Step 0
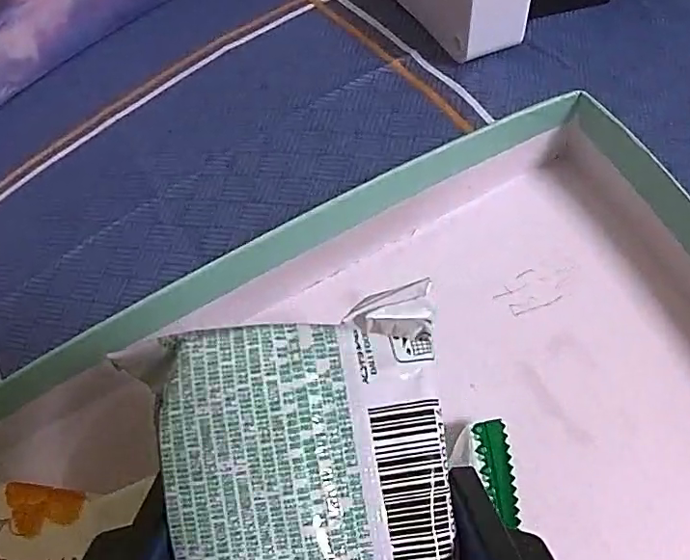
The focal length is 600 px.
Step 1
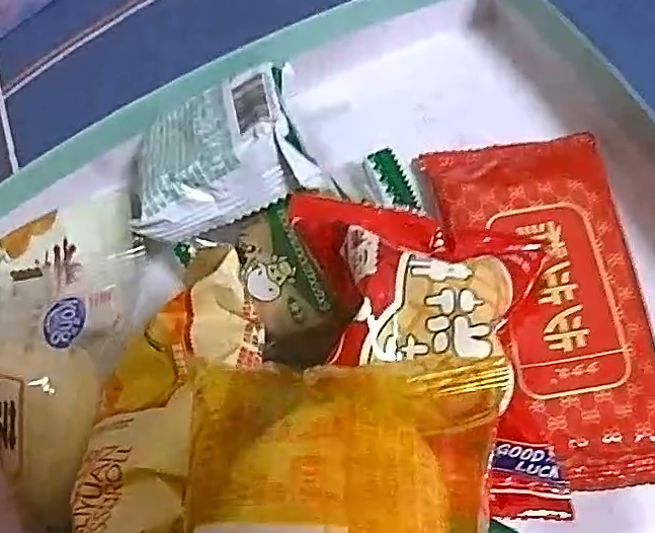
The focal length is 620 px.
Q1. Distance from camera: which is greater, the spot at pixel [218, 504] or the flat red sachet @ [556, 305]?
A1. The flat red sachet @ [556, 305]

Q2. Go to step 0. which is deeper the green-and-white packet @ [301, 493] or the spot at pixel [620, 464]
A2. The spot at pixel [620, 464]

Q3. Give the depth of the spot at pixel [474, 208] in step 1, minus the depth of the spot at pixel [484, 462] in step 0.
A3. 0.048 meters

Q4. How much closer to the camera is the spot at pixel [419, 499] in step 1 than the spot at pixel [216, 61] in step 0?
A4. 0.159 meters

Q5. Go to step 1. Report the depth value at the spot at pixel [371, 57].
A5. About 0.242 meters

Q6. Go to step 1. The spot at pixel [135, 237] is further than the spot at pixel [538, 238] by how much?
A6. About 0.031 meters

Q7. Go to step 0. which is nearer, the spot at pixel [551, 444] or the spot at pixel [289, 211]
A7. The spot at pixel [551, 444]

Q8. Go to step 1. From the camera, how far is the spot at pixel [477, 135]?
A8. About 0.218 meters

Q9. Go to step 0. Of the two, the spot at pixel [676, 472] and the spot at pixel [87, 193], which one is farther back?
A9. The spot at pixel [87, 193]

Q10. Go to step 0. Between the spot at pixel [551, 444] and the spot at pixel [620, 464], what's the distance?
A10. About 0.022 meters

